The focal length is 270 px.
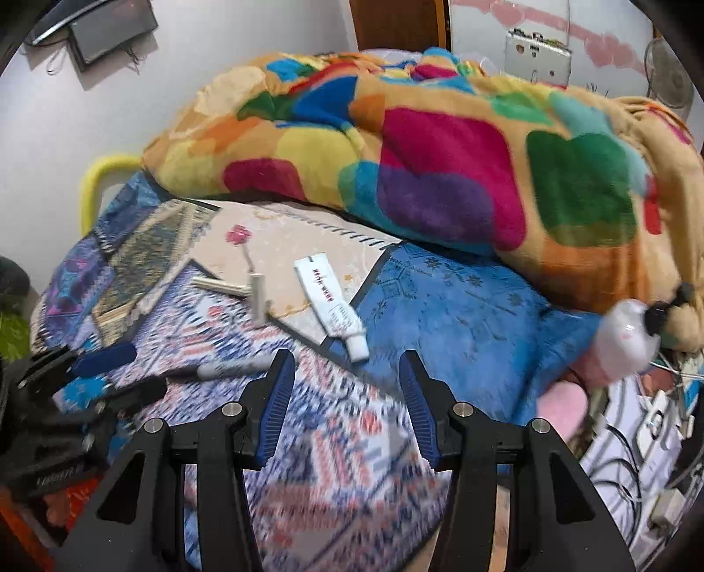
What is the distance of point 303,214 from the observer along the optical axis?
12.49 inches

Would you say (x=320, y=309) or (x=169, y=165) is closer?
(x=320, y=309)

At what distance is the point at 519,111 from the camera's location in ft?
0.676

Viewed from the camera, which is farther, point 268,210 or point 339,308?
point 268,210

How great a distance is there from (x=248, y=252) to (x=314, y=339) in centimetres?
11.9

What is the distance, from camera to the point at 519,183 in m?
0.204

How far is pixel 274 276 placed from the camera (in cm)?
23.5

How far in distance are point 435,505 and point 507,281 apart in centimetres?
17.8

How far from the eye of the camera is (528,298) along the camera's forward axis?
0.596ft

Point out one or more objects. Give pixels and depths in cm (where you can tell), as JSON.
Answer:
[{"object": "white pump bottle", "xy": [629, 335]}, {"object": "white tube", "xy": [331, 306], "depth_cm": 20.5}, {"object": "razor", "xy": [247, 293]}, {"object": "marker", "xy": [220, 370], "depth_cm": 19.3}]

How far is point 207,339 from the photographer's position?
0.702 ft

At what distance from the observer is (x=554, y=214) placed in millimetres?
190

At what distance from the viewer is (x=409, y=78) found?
49.3 centimetres

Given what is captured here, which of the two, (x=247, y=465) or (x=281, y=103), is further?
(x=281, y=103)

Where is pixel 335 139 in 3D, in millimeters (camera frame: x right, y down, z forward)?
(-10, -181, 287)

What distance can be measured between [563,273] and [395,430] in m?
0.205

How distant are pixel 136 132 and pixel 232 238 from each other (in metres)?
1.179

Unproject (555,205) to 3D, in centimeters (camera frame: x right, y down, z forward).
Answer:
(19.9, -8.1, 18.9)
